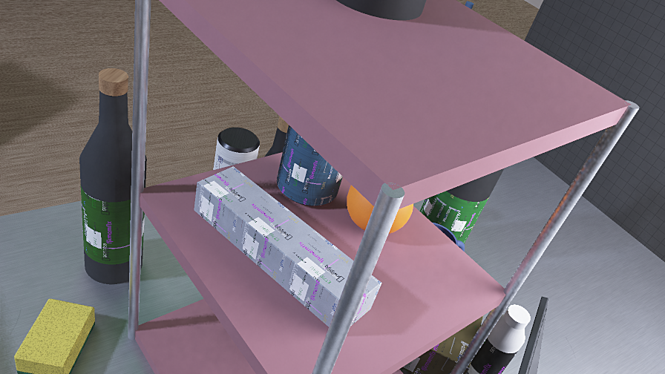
Looking at the box at (279, 243) and the sponge at (56, 338), the camera sits closer to the box.
From the camera's viewpoint, the closer of the surface at (41, 277) and the surface at (468, 304) is the surface at (468, 304).
Measured from the camera, the bottle at (108, 185) is 66.0 centimeters away.
The surface at (428, 246) has a depth from the camera of 60.5 centimeters.
Measured from the camera, the surface at (159, 203) is 56.0 centimeters away.
